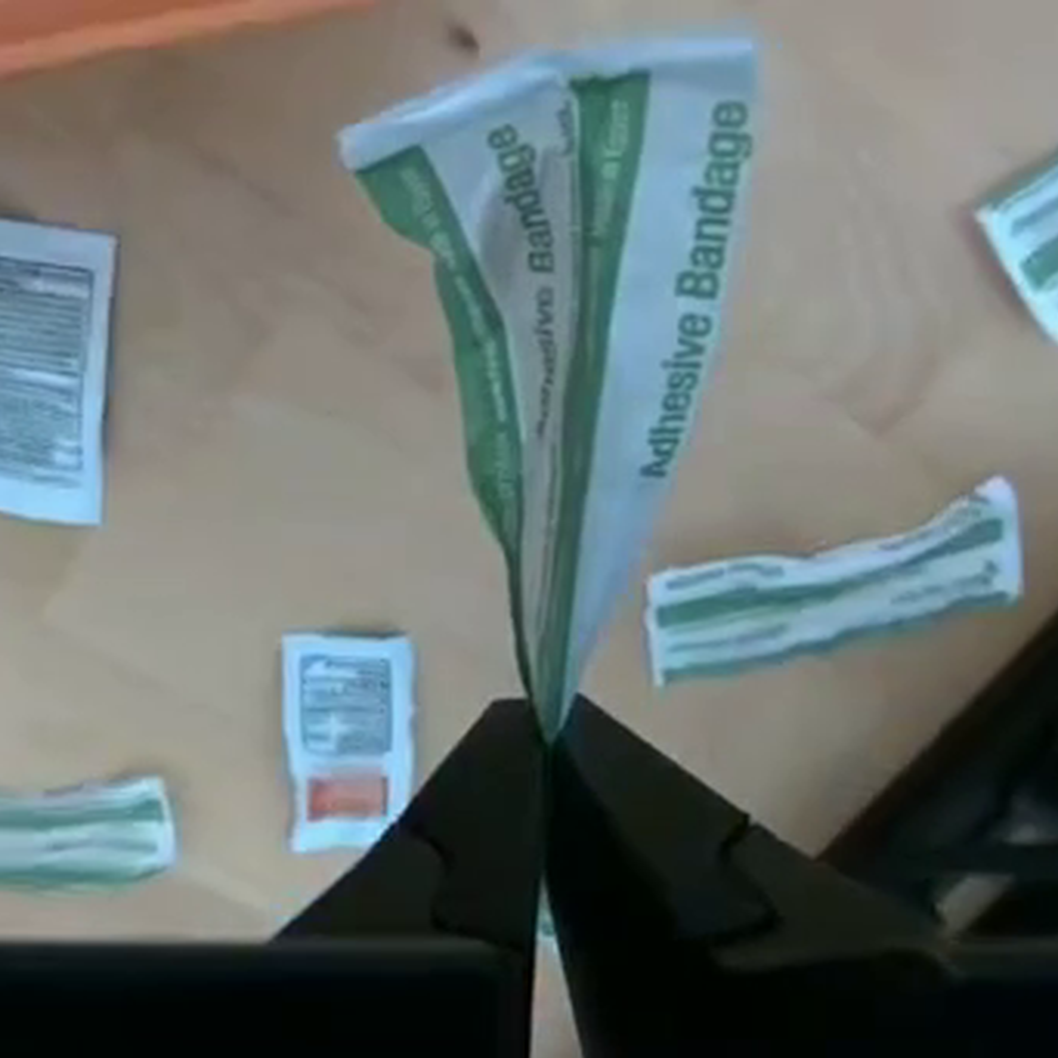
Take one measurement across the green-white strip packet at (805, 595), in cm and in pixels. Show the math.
True span ≈ 8.8 cm
Endpoints: (649, 639), (1019, 536)
Span in the image = √((1019 − 649)² + (639 − 536)²) = 384 px
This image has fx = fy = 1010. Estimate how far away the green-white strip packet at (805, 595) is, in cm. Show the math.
Distance from the camera = focal length × true span ÷ span in the image = 1010 × 8.8 ÷ 384 = 23.1 cm
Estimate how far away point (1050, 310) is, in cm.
21.0
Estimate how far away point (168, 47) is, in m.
0.186
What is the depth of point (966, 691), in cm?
24.4
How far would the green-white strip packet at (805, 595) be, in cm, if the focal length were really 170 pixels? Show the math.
Distance from the camera = focal length × true span ÷ span in the image = 170 × 8.8 ÷ 384 = 3.9 cm
